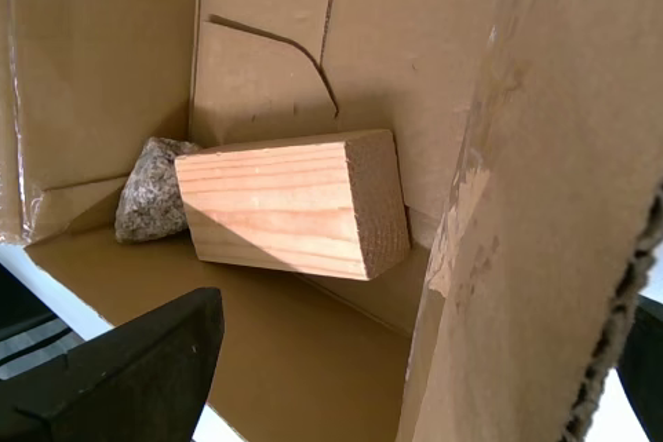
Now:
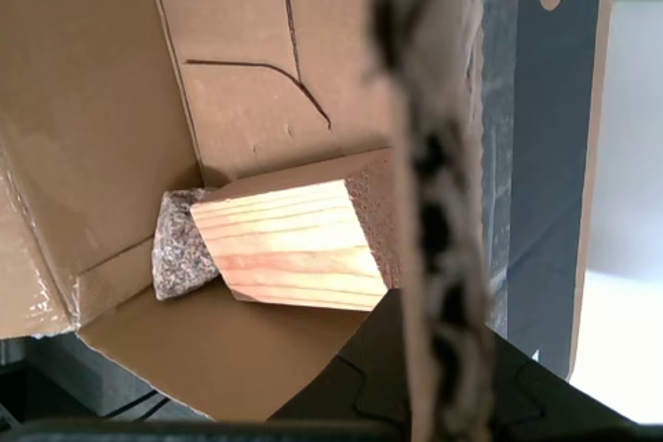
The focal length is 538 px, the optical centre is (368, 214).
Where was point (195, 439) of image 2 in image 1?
on the gripper
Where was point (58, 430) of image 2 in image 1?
on the gripper
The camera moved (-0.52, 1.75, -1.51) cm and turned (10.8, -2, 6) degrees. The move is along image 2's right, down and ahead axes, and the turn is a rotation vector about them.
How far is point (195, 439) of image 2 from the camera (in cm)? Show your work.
Same point in image 1: it moves with the camera, so can't triangulate
Depth by eye ≈ 3.4 cm
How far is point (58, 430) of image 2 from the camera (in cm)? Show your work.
Same point in image 1: it moves with the camera, so can't triangulate
Depth by eye ≈ 3.4 cm
